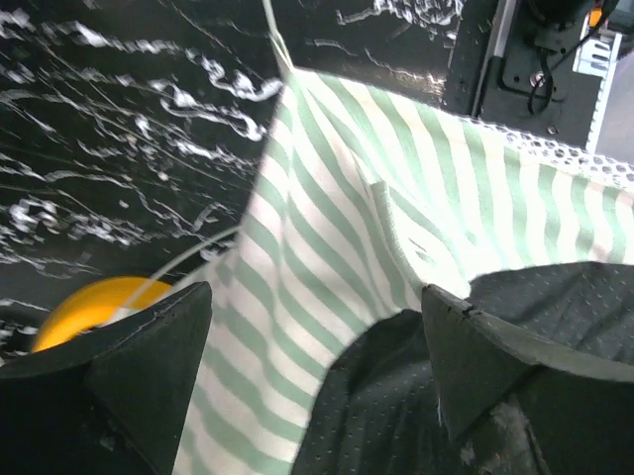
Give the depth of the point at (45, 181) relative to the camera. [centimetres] 38.5 centimetres
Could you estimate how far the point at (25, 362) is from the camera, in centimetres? 7.3 centimetres
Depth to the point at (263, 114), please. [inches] 15.4 inches
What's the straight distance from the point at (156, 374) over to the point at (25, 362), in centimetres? 3.2 centimetres
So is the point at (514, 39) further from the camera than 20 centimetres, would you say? yes
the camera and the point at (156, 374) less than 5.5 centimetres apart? no
